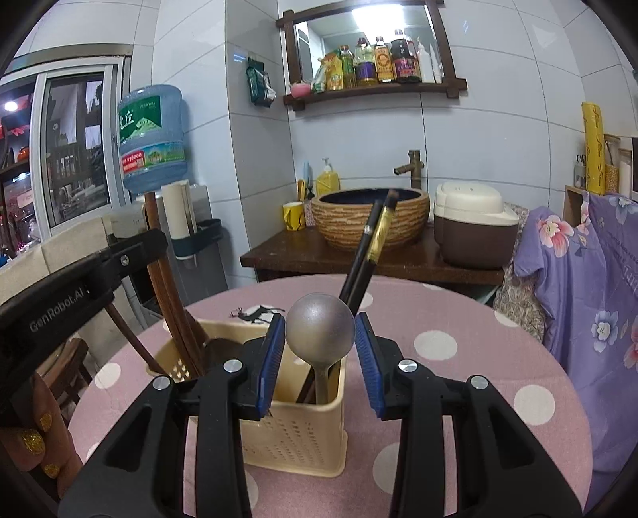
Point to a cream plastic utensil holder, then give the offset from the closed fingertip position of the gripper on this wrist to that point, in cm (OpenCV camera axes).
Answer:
(294, 434), offset (-1.8, 8.1, 0.2)

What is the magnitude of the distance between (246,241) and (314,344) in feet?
2.567

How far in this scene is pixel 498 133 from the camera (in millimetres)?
698

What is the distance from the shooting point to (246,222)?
0.828 m

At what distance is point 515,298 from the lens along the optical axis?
1.609 feet

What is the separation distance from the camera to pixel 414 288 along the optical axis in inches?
19.29

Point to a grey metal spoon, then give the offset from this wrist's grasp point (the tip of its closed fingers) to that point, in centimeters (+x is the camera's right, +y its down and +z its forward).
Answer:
[320, 329], offset (-0.1, -0.1, -1.2)

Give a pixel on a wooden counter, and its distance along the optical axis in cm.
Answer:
(313,254), 73.1 cm

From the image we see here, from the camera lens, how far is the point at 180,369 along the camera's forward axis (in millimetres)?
170

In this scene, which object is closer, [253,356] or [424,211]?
[253,356]

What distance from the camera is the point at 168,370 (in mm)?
156

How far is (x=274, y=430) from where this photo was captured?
0.131 m

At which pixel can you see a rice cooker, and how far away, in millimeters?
(475, 223), 459 millimeters

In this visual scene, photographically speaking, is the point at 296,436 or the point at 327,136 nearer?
the point at 296,436

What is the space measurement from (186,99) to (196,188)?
378mm

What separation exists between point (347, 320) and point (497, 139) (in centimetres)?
104.8

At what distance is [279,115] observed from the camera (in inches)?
36.84

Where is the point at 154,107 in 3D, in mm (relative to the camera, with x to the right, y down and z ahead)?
(-547, -496, 555)

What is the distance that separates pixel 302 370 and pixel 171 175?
2.660ft

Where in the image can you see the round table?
[488,355]

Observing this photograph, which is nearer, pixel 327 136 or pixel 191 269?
pixel 191 269

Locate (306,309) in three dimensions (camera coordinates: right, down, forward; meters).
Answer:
(-0.007, 0.027, 0.123)
